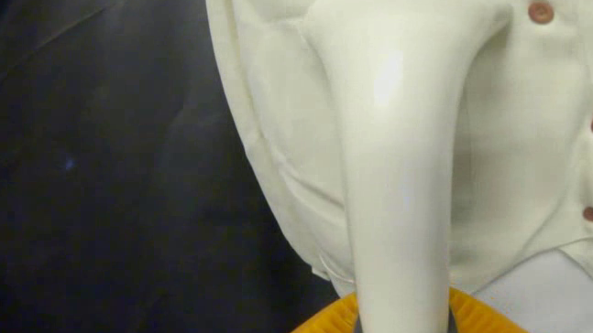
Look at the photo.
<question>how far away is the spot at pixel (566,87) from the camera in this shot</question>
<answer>It's 10.9 cm away.</answer>
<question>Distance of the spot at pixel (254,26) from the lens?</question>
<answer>It's roughly 18.3 cm from the lens.</answer>
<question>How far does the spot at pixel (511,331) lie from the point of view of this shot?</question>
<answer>Somewhere near 7.1 cm.</answer>
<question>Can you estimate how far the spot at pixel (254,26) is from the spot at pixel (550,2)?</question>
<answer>18.2 cm</answer>
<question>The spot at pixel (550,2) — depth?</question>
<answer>It's about 9.4 cm away.</answer>
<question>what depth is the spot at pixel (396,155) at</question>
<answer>Roughly 8.8 cm.</answer>
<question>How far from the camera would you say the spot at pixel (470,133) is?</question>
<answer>14.1 cm, roughly.</answer>
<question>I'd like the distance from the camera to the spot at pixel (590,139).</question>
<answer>Estimated at 11.5 cm.</answer>
